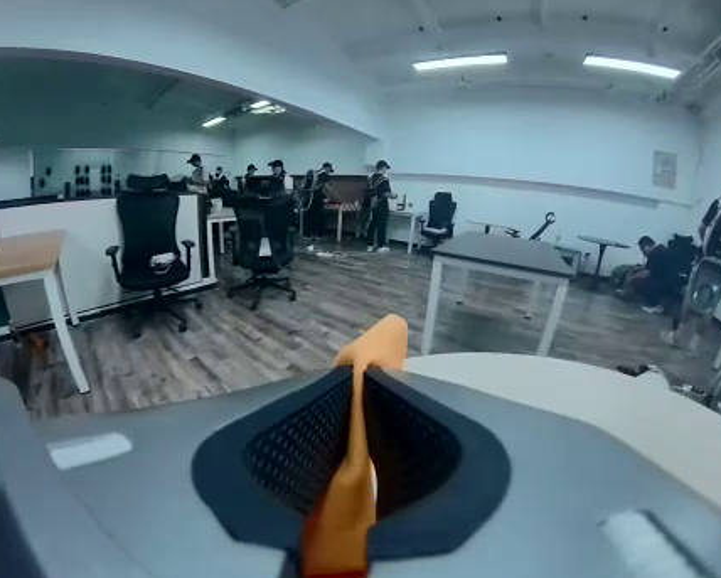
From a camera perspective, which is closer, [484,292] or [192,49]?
[192,49]

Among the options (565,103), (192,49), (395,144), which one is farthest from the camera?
(395,144)

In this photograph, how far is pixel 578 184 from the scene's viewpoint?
3.02 metres

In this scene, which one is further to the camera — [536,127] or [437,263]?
[536,127]

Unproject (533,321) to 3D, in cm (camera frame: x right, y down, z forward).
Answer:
(167.4, 36.3, 223.8)

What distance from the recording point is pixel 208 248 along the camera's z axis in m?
2.40

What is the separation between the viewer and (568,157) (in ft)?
9.70

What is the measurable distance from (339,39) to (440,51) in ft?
5.07

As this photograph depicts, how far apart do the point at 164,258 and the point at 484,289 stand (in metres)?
3.37

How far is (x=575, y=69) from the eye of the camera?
2109 mm

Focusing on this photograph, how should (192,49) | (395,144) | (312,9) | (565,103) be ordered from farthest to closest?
(395,144)
(565,103)
(312,9)
(192,49)

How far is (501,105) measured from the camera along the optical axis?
319.9 cm

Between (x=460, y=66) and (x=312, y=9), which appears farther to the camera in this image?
(x=460, y=66)

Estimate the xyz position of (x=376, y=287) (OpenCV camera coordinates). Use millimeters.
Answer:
(181, -16, 2900)

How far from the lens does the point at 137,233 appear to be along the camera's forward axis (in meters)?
1.61

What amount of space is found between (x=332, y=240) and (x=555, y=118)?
15.083ft

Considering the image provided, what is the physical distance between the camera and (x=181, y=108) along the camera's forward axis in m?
4.62

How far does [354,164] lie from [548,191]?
375.1 cm

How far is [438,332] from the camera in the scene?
204.5cm

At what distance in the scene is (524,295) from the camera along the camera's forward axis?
286.5 cm

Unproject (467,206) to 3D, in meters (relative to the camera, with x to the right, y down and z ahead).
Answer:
(1.915, -1.424, 4.152)

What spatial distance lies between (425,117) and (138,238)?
470.1cm

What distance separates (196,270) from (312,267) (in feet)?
4.95
